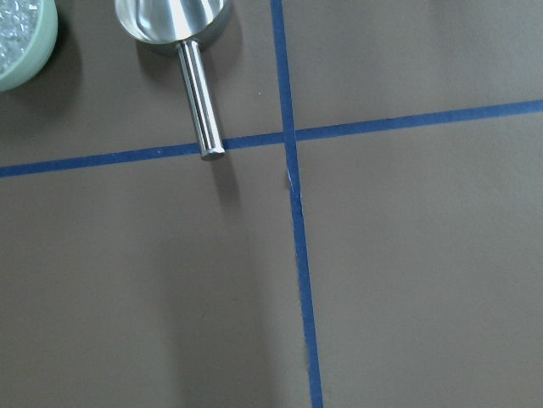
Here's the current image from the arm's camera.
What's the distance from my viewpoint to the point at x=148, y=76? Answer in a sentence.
The range from the camera to the point at x=148, y=76 is 35.5cm.
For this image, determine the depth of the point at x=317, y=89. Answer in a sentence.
From the look of it, the point at x=317, y=89 is 34.2cm from the camera.
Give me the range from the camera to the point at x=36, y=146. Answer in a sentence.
The point at x=36, y=146 appears at a camera distance of 36.3cm.
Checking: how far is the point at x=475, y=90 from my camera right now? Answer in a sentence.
From where the picture was taken, the point at x=475, y=90 is about 33.2cm away.
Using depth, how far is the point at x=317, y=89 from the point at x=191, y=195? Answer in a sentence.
The actual distance between the point at x=317, y=89 and the point at x=191, y=195 is close to 14.5cm.
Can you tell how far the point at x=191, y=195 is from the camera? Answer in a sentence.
The z-distance from the camera to the point at x=191, y=195 is 35.1cm.
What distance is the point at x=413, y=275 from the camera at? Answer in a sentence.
The estimated depth of the point at x=413, y=275 from the camera is 33.4cm.
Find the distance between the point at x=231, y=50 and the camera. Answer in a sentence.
Measured from the camera, the point at x=231, y=50 is 34.9cm away.
